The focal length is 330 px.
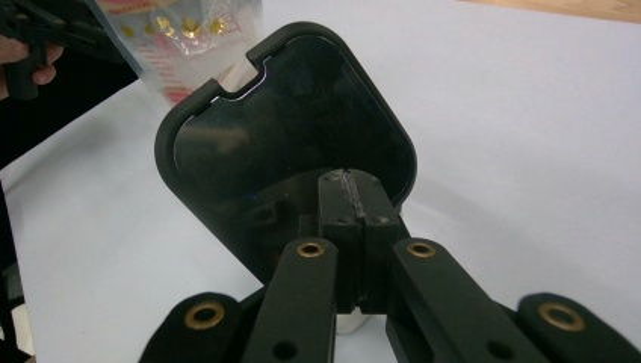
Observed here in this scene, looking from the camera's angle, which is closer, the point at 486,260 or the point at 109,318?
the point at 486,260

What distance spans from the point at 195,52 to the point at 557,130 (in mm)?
260

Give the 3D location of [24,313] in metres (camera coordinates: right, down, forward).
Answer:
(-0.269, 0.121, 0.298)

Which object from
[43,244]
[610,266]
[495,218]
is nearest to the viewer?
[610,266]

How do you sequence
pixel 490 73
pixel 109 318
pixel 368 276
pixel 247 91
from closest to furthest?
pixel 368 276 < pixel 247 91 < pixel 109 318 < pixel 490 73

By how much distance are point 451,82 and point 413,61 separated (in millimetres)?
51

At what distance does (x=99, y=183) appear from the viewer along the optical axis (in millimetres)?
350

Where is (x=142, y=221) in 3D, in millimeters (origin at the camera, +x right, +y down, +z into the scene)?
(-159, 36, 295)

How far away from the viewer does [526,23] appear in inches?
11.93

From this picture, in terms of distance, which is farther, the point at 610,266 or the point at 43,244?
the point at 43,244

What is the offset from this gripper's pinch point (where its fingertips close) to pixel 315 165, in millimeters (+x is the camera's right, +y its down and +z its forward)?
(-11, -12, 12)

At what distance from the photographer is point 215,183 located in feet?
0.365

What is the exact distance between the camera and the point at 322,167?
12.6 cm

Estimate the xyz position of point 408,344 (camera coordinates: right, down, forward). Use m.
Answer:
(0.018, 0.034, 0.068)

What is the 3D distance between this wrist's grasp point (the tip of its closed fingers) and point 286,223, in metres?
0.025

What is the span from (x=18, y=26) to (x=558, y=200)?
1.330 feet

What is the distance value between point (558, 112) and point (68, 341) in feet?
1.295

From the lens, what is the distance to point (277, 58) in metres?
0.106

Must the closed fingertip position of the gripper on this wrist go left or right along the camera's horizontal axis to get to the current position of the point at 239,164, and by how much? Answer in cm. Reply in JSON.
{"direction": "left", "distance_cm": 3.6}

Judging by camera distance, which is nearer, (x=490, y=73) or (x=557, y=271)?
(x=557, y=271)

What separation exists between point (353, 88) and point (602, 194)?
6.82 inches

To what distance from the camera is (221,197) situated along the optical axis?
0.372ft

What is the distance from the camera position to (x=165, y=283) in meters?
0.246

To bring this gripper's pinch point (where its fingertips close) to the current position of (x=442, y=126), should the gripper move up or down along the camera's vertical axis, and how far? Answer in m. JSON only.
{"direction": "up", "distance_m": 0.050}

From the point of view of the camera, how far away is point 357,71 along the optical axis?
0.384 ft

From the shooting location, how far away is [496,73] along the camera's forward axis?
0.904 feet

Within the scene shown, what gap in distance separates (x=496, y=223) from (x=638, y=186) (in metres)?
0.079
